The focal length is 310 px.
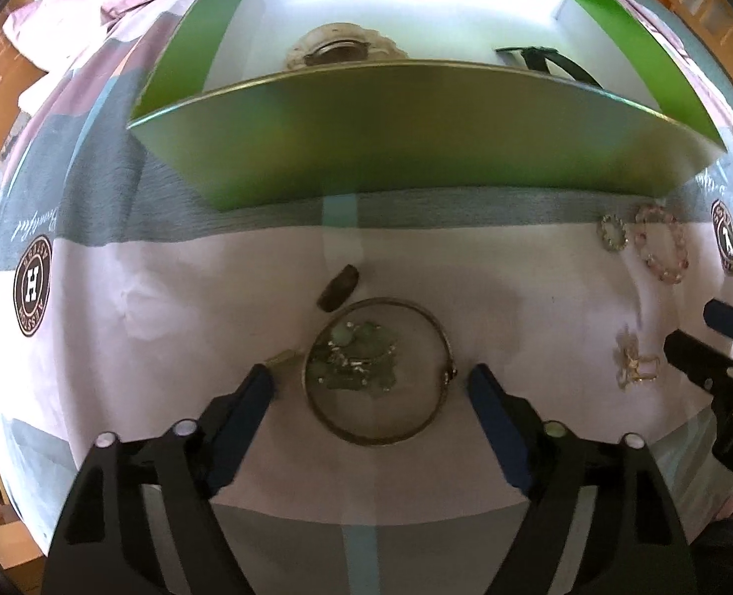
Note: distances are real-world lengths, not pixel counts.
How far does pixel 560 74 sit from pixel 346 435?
0.875ft

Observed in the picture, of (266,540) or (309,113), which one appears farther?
(266,540)

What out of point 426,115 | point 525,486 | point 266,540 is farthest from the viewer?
point 266,540

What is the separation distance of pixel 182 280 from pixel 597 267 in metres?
0.21

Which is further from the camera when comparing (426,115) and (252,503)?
(252,503)

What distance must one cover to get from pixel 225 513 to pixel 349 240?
14.5 cm

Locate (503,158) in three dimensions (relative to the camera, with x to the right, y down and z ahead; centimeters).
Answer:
(5.6, -5.7, 10.7)

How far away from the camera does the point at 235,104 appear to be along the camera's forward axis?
0.07 metres

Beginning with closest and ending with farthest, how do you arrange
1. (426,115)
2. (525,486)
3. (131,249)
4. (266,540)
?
(525,486) → (426,115) → (266,540) → (131,249)

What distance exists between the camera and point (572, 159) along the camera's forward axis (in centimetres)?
10.2

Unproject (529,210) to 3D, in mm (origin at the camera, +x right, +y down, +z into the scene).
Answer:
(80, -42, 130)

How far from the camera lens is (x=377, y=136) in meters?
0.09

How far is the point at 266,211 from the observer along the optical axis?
133 millimetres

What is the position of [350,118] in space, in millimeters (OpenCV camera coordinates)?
(-5, -55, 82)

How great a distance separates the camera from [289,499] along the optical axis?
0.365ft

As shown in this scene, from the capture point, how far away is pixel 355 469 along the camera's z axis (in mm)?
114

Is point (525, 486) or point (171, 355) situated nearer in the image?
point (525, 486)

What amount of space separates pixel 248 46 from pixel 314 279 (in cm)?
18.6

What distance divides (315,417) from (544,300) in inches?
4.42

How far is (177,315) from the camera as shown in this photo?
0.411 ft

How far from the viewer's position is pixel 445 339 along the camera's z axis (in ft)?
0.40

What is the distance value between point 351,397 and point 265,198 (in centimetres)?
9.5

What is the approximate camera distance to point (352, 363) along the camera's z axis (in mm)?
118
